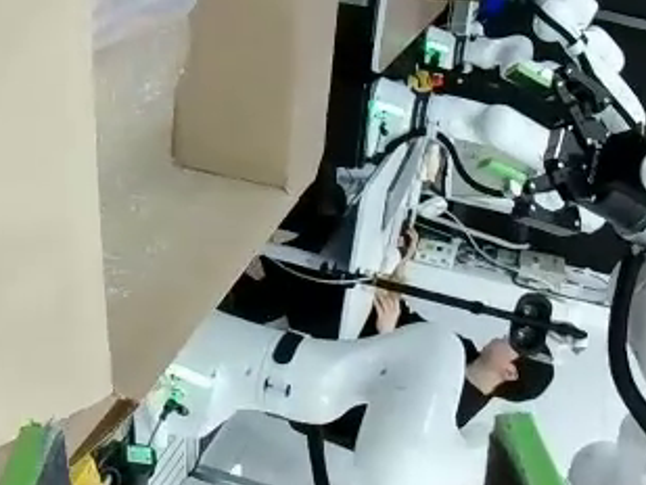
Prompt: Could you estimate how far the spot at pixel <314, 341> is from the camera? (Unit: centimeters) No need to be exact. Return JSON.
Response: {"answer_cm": 97}

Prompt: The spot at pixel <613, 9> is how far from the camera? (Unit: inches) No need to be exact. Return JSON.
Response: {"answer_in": 171}

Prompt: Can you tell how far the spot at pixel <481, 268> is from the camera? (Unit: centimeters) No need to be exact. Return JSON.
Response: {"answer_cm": 512}

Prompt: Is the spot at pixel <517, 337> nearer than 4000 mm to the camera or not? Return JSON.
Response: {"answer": true}

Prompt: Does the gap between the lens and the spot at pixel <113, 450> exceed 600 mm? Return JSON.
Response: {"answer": true}

